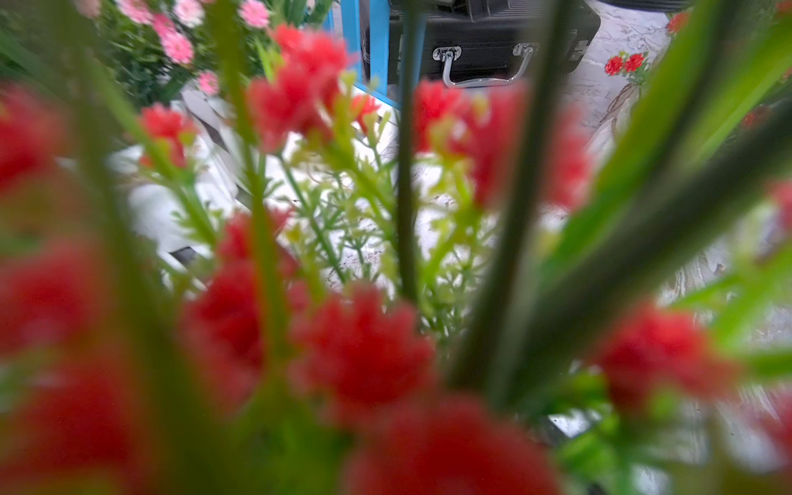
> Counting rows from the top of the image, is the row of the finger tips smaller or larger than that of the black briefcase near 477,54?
The row number is larger for the finger tips.
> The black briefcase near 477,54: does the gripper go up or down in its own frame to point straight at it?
In the tool frame, pointing straight at the black briefcase near 477,54 requires the gripper to move up.
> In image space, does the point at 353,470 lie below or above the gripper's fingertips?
In the image, the point at 353,470 is below the gripper's fingertips.
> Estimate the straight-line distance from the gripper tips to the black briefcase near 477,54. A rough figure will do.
The fingertips are 38 cm from the black briefcase near 477,54.
